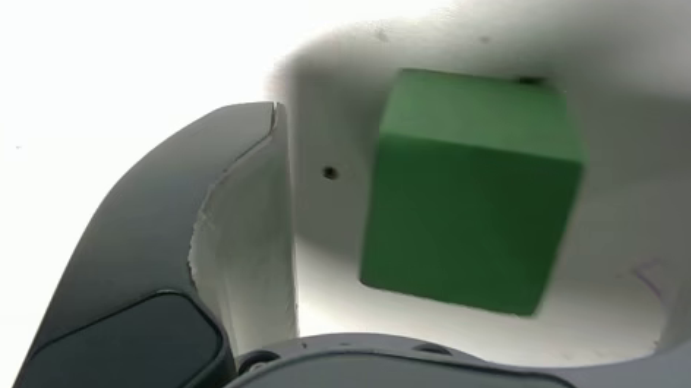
how long is the thing, the green cube at x=479, y=167 -> I make the green cube at x=479, y=167 about 53 millimetres.
